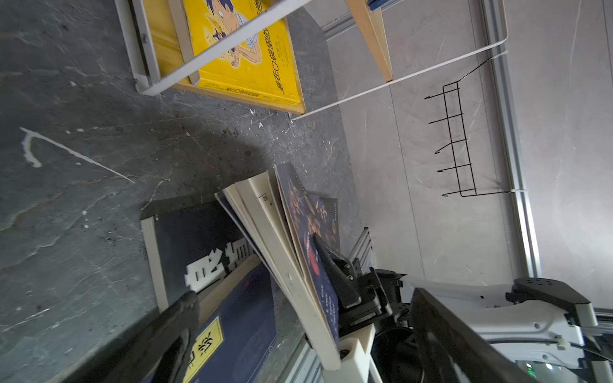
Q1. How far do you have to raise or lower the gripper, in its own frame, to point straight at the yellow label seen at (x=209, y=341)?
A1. Down: 4.9 inches

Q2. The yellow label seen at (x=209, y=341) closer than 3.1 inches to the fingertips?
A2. No

